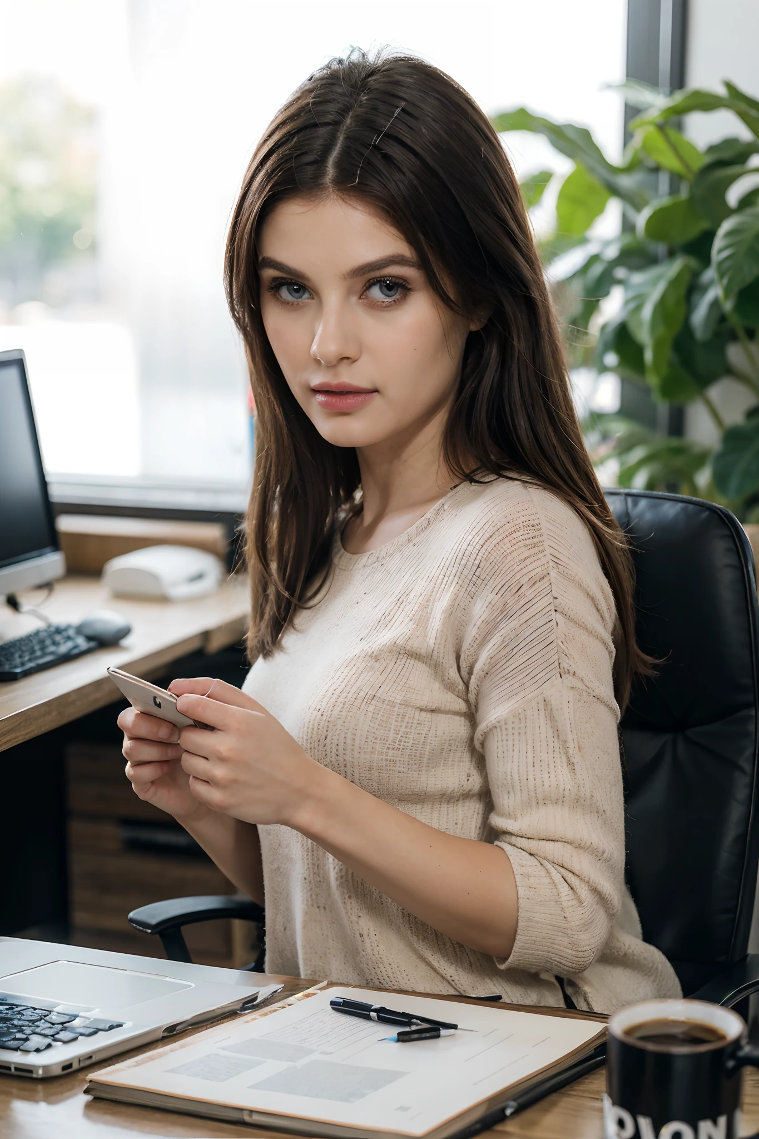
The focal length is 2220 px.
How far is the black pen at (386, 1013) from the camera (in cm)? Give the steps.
Edge pixels: (330, 1001), (454, 1029)
Real size across the line of sight: about 11.1 cm
Apparent size = sqrt((454 - 330)^2 + (1029 - 1001)^2) = 127 px
Depth = focal length * real size / apparent size = 2220 * 11.1 / 127 = 194.0 cm
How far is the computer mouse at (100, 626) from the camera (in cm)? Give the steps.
Edge pixels: (76, 628), (132, 628)
Real size across the line of sight: about 7.7 cm
Apparent size = 132 - 76 = 56 px
Depth = focal length * real size / apparent size = 2220 * 7.7 / 56 = 305.2 cm
